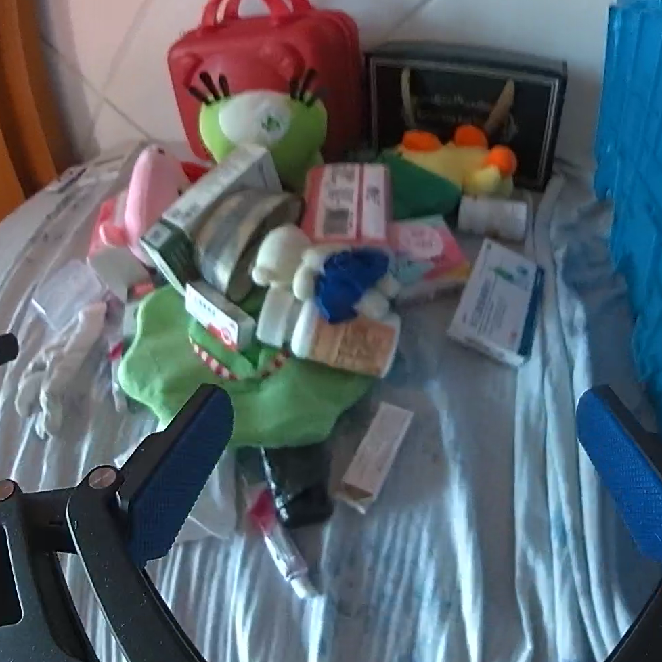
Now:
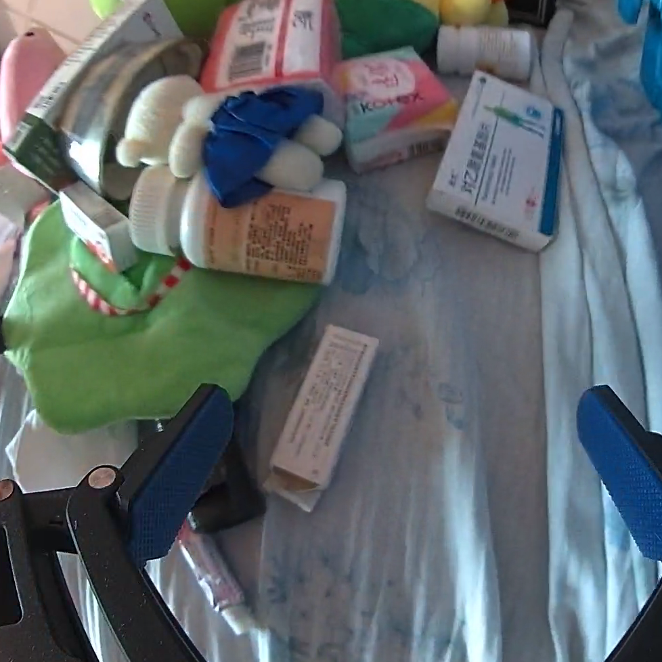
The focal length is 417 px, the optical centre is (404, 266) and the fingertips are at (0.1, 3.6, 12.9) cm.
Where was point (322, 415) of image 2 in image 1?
[377, 454]
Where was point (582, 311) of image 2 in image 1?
[541, 402]
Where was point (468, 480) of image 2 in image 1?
[464, 501]
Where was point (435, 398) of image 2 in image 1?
[446, 450]
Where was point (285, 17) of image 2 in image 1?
[360, 191]
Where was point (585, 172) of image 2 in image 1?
[553, 314]
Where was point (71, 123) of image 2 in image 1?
[207, 239]
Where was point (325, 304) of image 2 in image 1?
[377, 390]
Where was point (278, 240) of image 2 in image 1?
[359, 347]
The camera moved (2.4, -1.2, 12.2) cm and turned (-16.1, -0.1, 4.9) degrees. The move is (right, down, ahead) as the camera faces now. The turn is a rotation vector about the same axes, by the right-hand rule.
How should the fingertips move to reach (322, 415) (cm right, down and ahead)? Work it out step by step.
Same point in image 1: (377, 454)
Lens distortion: too large to triangulate
Depth: about 16.8 cm
Right of the camera: about -3.5 cm
Down from the camera: about 6.4 cm
Offset = (right, down, depth) - fingertips = (-3.5, 6.4, 16.8) - (0.1, 3.6, 12.9) = (-3.6, 2.8, 3.9) cm
Would the fingertips close on that exact spot? no
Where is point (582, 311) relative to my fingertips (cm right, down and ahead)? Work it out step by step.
Same point in image 1: (541, 402)
Lens distortion: too large to triangulate
Depth: about 19.0 cm
Right of the camera: about 8.7 cm
Down from the camera: about 2.2 cm
Offset = (right, down, depth) - fingertips = (8.7, 2.2, 19.0) - (0.1, 3.6, 12.9) = (8.6, -1.4, 6.1) cm
Would the fingertips close on that exact spot? no
